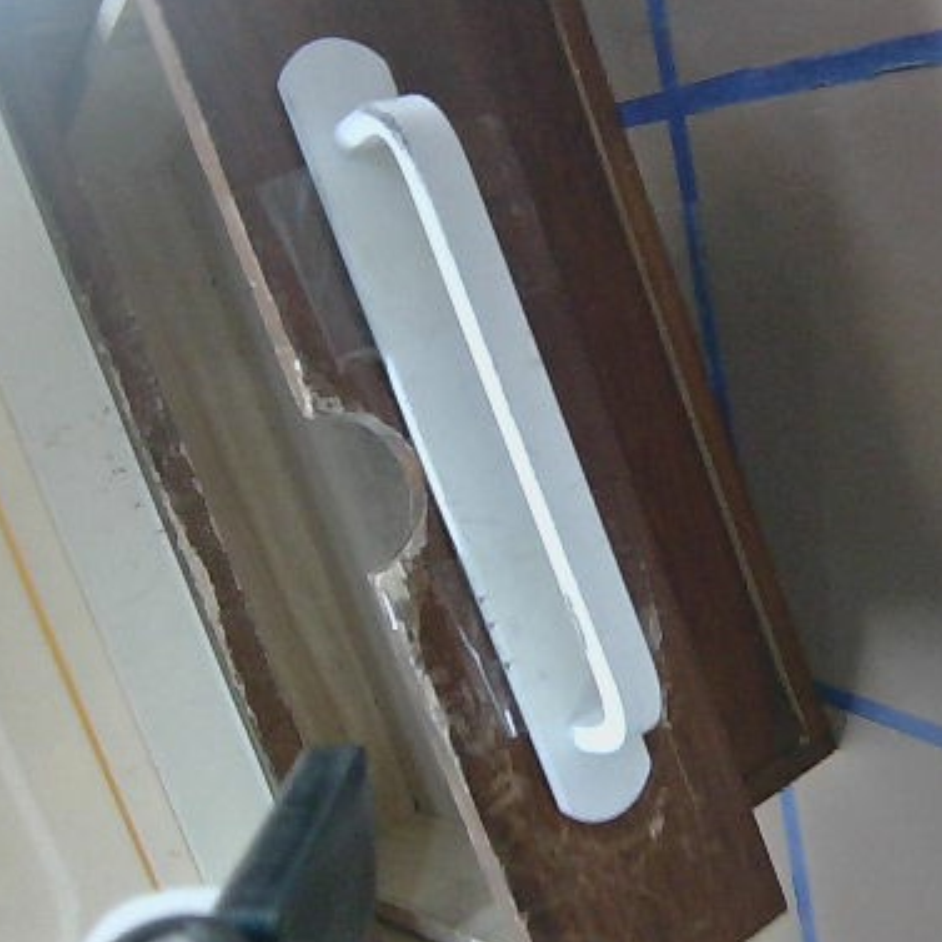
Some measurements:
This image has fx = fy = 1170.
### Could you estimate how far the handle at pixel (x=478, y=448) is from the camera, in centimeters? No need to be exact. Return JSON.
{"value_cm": 29}

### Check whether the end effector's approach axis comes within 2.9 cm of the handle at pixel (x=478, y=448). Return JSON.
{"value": false}

